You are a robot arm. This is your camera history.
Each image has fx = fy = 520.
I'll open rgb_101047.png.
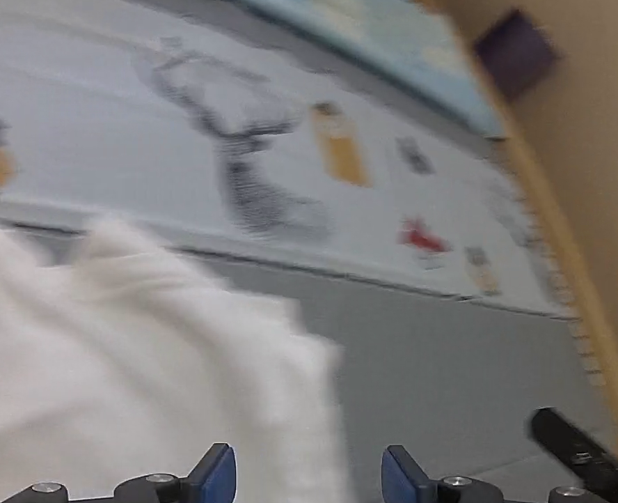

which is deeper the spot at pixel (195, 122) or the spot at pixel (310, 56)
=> spot at pixel (310, 56)
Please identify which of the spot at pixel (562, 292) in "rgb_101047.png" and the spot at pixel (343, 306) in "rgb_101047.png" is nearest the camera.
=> spot at pixel (343, 306) in "rgb_101047.png"
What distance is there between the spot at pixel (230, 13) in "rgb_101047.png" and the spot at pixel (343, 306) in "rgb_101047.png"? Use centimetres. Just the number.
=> 42.9
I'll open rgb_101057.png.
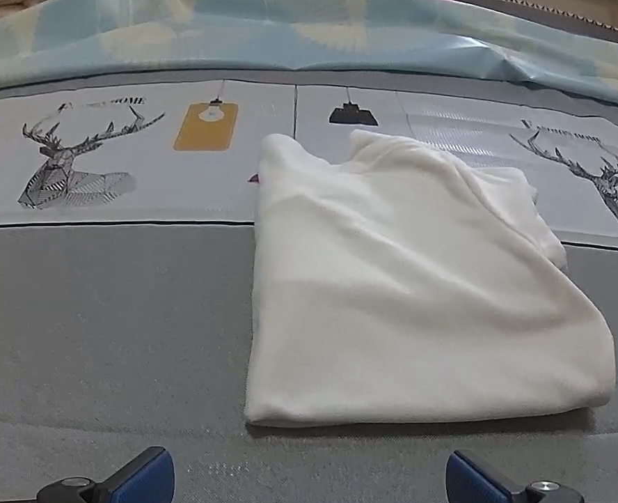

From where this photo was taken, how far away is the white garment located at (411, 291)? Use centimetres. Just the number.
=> 35.4
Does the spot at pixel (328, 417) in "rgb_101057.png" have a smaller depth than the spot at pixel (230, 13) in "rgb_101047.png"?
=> yep
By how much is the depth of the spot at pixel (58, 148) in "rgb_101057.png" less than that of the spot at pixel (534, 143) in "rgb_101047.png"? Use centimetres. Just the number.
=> 80.4
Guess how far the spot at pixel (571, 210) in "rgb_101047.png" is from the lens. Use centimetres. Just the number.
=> 125.4
